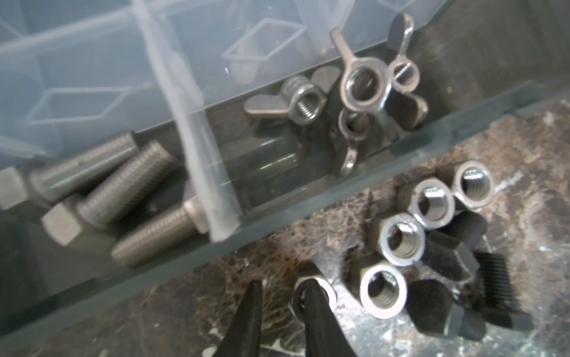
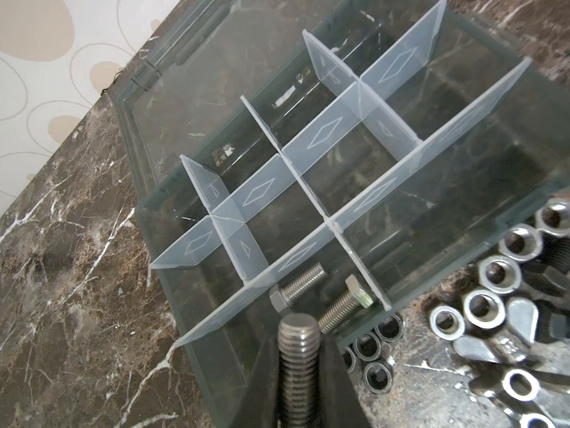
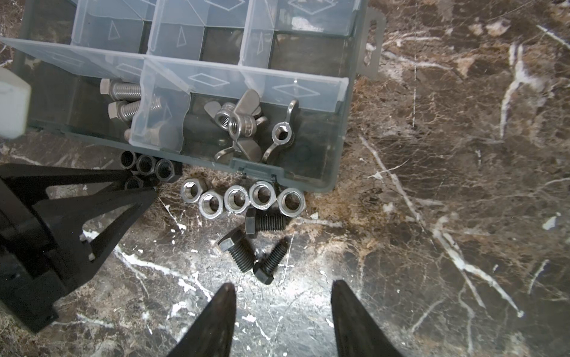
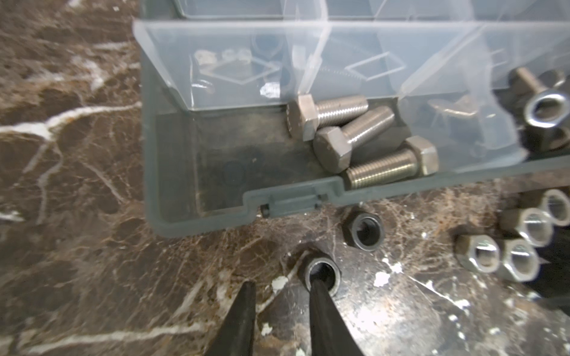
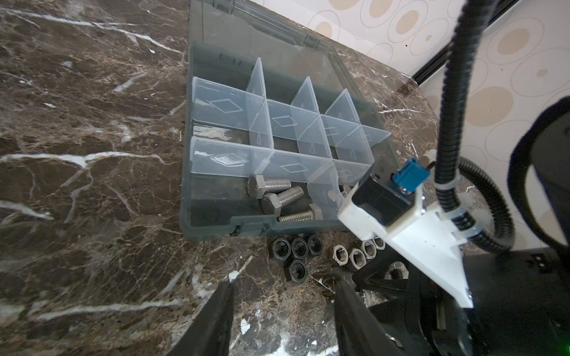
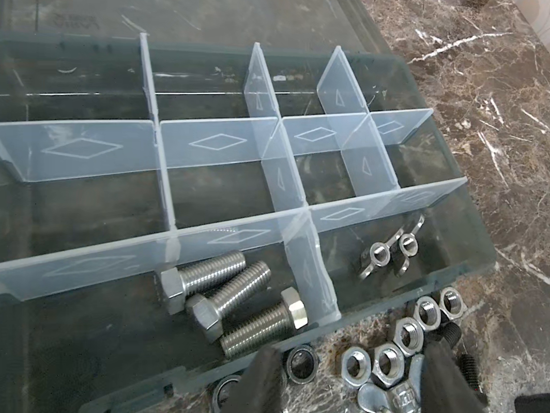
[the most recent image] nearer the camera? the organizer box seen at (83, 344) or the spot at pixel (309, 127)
the organizer box seen at (83, 344)
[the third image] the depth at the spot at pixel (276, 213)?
18.3 centimetres
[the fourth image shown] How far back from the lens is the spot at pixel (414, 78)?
12.5 centimetres
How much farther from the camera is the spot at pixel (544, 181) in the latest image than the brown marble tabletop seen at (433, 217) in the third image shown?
20.2 centimetres
